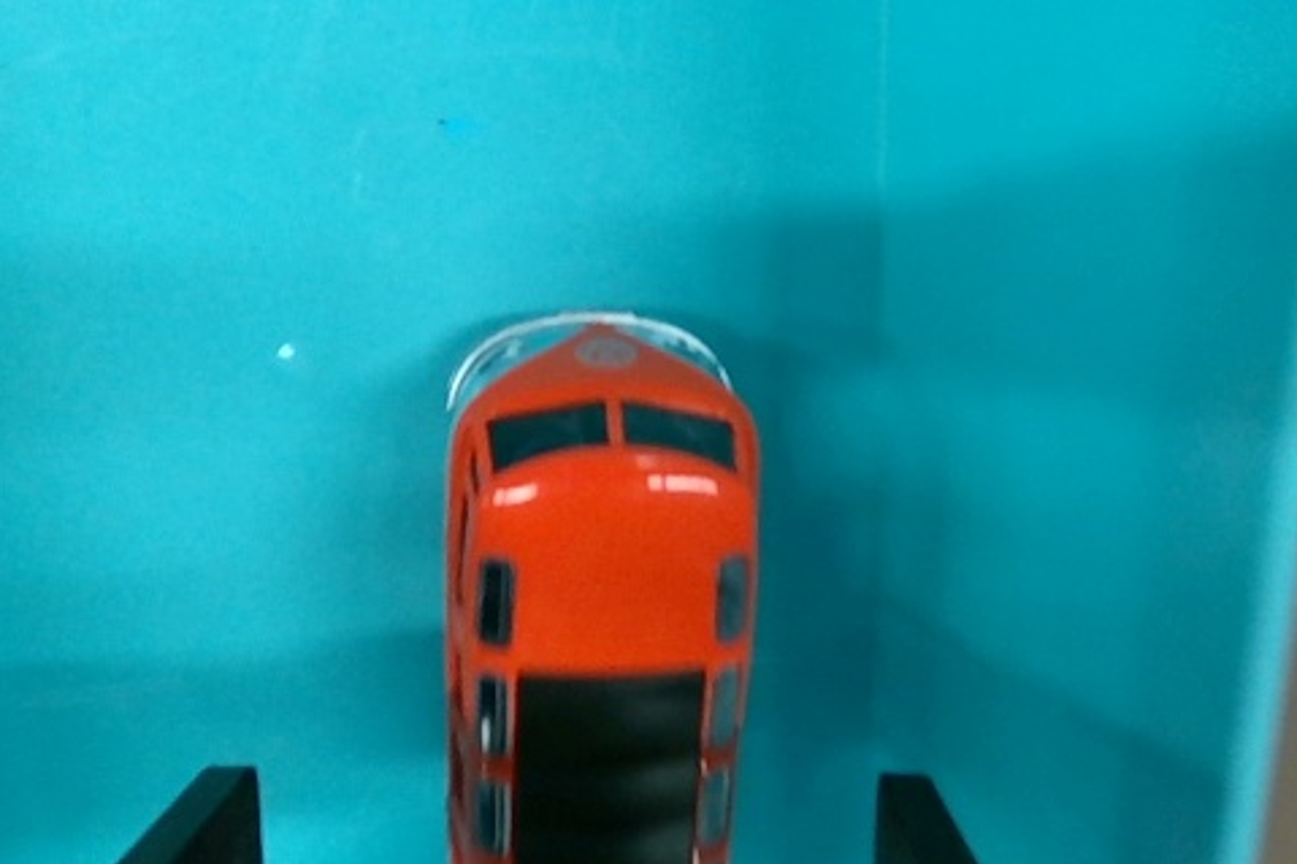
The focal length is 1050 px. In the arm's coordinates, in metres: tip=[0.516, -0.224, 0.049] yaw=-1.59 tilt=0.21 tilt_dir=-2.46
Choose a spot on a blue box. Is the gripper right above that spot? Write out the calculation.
Blue box: at (98, 304)
Going straight down, the gripper lands at: (576, 797)
Error right in the image: about -0.076 m
Error up in the image: about 0.073 m
Image right, in the arm's axes = (cos(yaw), sin(yaw)) = (cos(-1.59), sin(-1.59)) = (-0.019, -1.000)
Image up, in the arm's axes = (-sin(yaw), cos(yaw)) = (1.000, -0.019)
Move = error right * image right + error up * image up = -0.076 * (-0.019, -1.000) + 0.073 * (1.000, -0.019) = (0.074, 0.075) m
Goal = tip + move = (0.516, -0.224) + (0.074, 0.075) = (0.590, -0.149) m
Distance to move = sqrt(0.074^2 + 0.075^2) = 0.105 m
Lined up (within 0.02 m)? 0.105 >= 0.02, so no
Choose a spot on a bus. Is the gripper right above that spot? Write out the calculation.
Bus: at (599, 708)
Going straight down, the gripper lands at: (576, 797)
Error right in the image: about 0.004 m
Error up in the image: about 0.018 m
Image right, in the arm's axes = (cos(yaw), sin(yaw)) = (cos(-1.59), sin(-1.59)) = (-0.019, -1.000)
Image up, in the arm's axes = (-sin(yaw), cos(yaw)) = (1.000, -0.019)
Move = error right * image right + error up * image up = 0.004 * (-0.019, -1.000) + 0.018 * (1.000, -0.019) = (0.018, -0.004) m
Goal = tip + move = (0.516, -0.224) + (0.018, -0.004) = (0.534, -0.228) m
Distance to move = sqrt(0.018^2 + (-0.004)^2) = 0.018 m
Lined up (within 0.02 m)? 0.018 < 0.02, so yes
